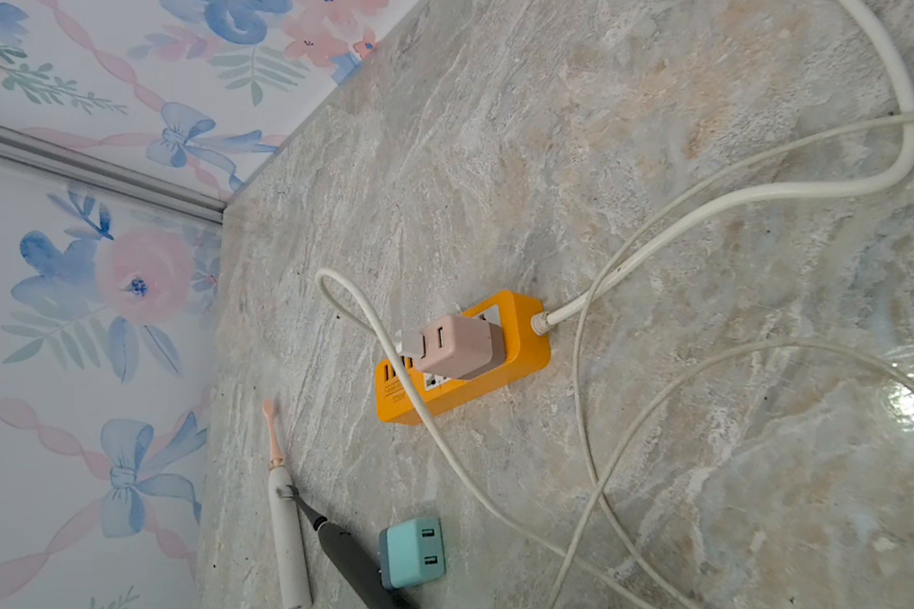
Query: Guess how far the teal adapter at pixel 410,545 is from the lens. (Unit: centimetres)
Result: 42.1 cm
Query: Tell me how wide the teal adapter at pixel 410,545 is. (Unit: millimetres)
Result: 49 mm
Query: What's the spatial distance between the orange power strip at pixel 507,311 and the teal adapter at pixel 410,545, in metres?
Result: 0.176 m
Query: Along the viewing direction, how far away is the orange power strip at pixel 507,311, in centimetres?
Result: 38.7 cm
